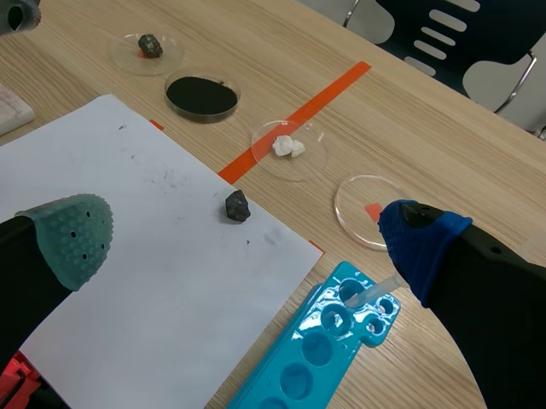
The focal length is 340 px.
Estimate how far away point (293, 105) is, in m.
0.429
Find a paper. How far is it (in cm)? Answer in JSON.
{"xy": [190, 285], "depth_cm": 27.8}
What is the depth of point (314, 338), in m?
0.206
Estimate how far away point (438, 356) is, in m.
0.285
